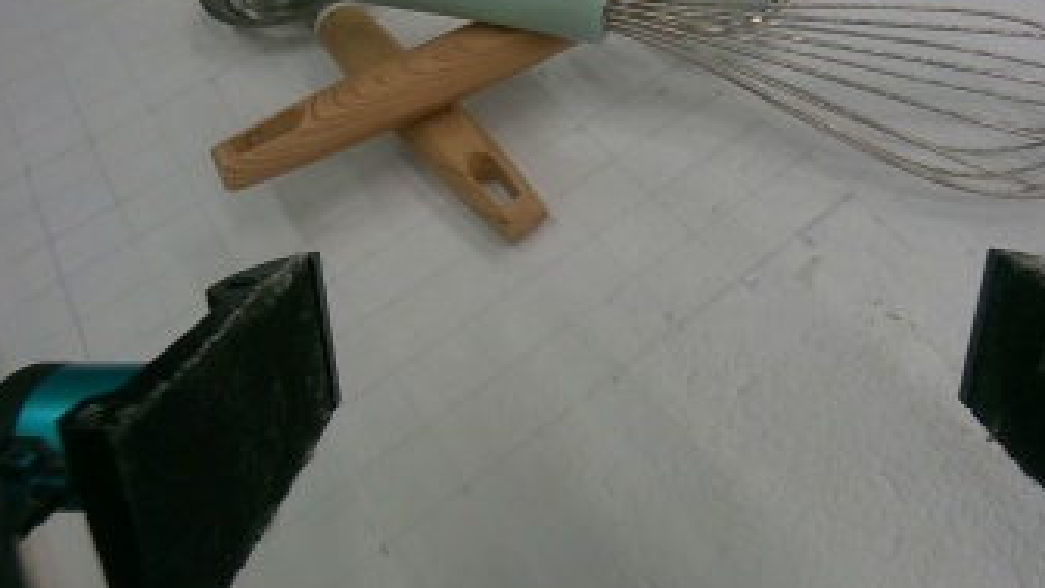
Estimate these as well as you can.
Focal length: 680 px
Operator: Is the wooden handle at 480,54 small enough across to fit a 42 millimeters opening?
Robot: yes
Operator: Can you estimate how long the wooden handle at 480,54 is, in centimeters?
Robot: It measures roughly 9.9 centimeters.
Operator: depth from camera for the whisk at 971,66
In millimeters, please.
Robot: Its depth is about 228 millimeters.
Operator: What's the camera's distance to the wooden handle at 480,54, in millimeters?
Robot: Maybe 206 millimeters.
